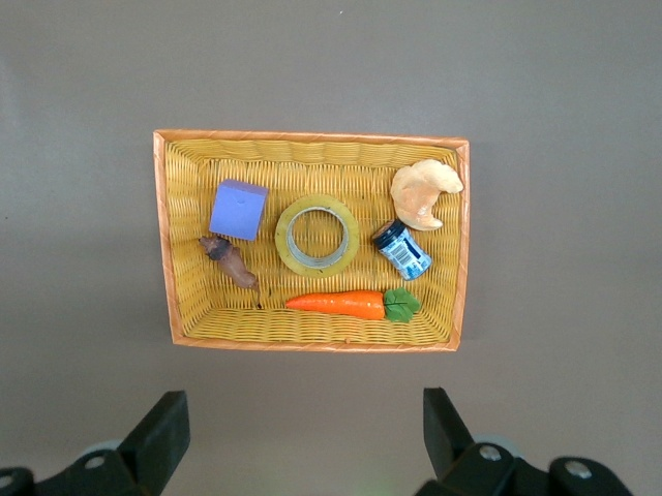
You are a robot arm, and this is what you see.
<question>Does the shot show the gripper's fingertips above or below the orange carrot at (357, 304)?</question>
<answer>below</answer>
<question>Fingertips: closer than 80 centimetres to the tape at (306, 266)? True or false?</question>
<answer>true</answer>
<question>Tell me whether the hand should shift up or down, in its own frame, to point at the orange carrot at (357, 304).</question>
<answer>down</answer>
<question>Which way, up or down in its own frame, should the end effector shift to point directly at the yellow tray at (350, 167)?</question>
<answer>up</answer>
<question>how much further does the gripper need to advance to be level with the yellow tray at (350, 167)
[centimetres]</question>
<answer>41.3 centimetres</answer>
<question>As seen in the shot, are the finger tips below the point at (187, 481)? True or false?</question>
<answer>false</answer>
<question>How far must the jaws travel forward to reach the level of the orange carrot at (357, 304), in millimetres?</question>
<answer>401 millimetres</answer>
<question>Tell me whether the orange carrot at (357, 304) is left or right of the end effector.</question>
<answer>right</answer>
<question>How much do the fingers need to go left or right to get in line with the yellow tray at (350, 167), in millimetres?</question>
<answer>right by 38 millimetres</answer>
